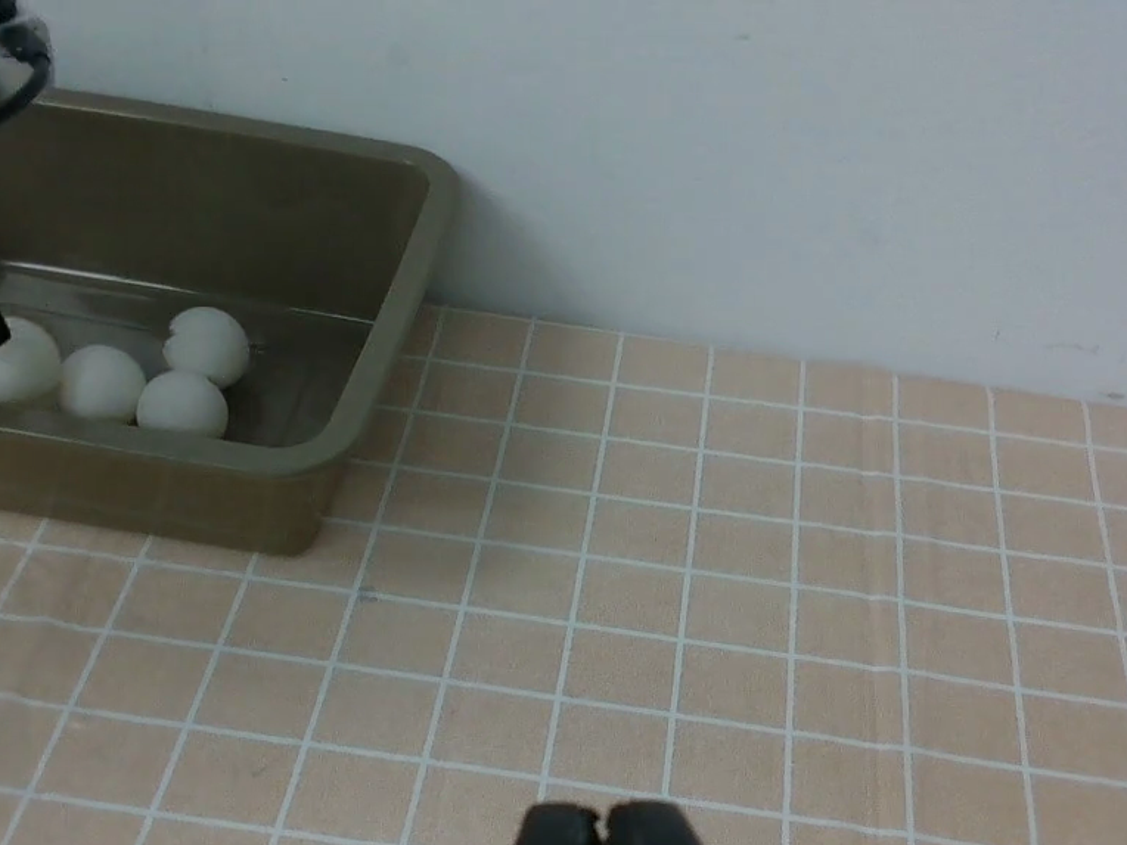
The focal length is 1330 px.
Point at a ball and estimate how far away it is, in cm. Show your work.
Pixel: (179, 407)
Edges: (141, 396), (225, 407)
Apparent size = sqrt((225 - 141)^2 + (407 - 396)^2) = 85 px
Physical size: about 3.7 cm
Distance from the camera = focal length * physical size / apparent size = 1330 * 3.7 / 85 = 57.9 cm
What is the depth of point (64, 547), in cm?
58.8
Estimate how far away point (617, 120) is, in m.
0.618
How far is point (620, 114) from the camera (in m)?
0.615
